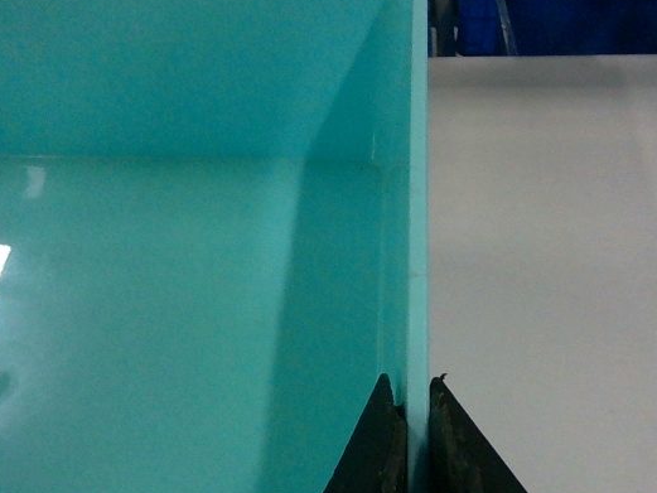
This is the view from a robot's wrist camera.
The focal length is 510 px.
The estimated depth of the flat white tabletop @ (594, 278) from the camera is 28.1cm.
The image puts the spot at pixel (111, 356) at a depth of 20.1cm.
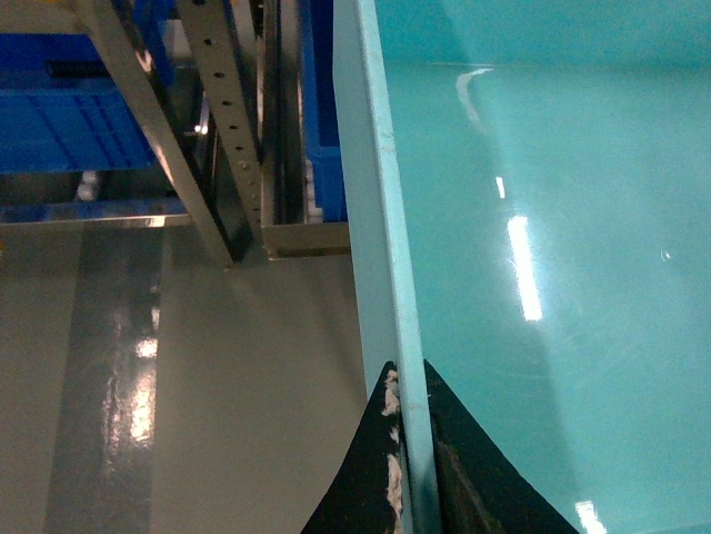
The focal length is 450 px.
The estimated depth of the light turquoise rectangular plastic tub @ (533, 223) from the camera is 20.5cm.
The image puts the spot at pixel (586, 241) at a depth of 20.7cm.
